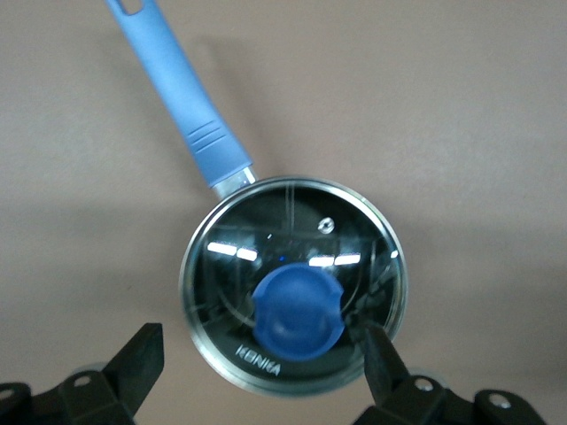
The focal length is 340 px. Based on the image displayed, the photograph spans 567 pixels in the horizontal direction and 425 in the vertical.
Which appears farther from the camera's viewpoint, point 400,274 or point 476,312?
point 476,312

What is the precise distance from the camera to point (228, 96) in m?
0.331

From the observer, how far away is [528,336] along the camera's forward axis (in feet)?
1.184

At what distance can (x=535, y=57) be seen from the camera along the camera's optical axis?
33.8cm

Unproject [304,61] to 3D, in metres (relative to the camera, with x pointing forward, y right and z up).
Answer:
(0.331, 0.017, 0.150)

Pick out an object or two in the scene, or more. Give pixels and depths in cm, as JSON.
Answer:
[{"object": "blue knob", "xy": [296, 310], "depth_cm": 21.4}]

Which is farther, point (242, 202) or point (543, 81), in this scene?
point (543, 81)

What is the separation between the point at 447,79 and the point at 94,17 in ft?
1.134

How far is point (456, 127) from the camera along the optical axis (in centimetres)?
34.1

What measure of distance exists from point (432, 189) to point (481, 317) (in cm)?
14.5

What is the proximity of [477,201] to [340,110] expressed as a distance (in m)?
0.168

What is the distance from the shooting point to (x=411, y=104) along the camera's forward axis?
1.108 ft

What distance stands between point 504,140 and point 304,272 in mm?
270

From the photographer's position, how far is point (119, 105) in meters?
0.328

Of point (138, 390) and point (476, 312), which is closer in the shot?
point (138, 390)

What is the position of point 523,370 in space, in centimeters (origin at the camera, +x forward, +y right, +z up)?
(36.4, 25.3, -16.5)

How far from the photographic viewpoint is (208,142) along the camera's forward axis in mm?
248

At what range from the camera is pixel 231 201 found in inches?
9.98
